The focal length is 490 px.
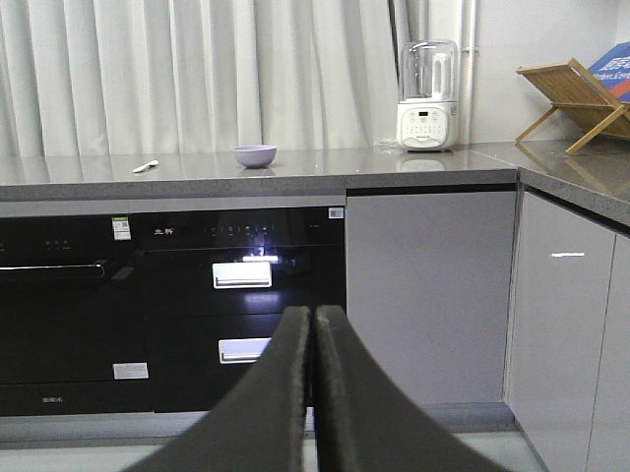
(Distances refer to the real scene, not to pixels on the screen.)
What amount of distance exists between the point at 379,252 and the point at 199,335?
0.575 meters

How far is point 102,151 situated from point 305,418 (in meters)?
2.046

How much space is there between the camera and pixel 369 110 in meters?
1.911

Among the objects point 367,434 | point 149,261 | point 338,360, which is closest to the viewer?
point 367,434

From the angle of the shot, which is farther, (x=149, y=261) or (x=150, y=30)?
(x=150, y=30)

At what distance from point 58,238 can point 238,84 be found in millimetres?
857

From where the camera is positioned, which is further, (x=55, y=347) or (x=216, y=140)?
(x=216, y=140)

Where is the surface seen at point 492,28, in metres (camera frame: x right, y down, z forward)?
(0.643, -0.699, 1.793)

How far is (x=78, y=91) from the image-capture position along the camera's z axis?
1.862 metres

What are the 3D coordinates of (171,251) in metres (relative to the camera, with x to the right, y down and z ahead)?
(-0.396, 0.085, 1.364)

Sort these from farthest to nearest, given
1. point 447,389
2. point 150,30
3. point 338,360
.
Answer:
point 150,30, point 447,389, point 338,360

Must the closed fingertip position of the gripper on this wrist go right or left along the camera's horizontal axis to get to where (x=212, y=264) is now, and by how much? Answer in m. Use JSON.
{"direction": "left", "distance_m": 0.287}

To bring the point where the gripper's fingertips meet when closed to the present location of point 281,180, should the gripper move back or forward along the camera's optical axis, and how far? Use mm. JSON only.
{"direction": "forward", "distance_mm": 1174}

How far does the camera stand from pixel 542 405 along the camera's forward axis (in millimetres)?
1229

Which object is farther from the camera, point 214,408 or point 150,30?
point 150,30

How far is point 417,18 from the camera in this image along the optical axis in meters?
1.787

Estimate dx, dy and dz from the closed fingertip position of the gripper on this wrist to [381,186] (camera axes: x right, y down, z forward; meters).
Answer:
(0.176, -0.121, 1.180)

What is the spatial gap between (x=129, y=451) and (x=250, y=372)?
165.6 centimetres

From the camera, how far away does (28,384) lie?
1.462m

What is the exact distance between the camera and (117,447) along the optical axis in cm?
151.5

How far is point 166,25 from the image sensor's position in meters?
1.823

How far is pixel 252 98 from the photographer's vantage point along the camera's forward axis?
1.852 m

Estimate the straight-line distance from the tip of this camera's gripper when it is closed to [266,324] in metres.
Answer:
1.338

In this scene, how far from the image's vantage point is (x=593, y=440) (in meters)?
0.998

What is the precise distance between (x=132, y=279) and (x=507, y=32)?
153.4 cm

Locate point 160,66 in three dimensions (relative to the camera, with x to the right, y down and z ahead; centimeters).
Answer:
(-57.3, -57.6, 184.2)

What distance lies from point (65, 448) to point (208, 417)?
5.783 feet
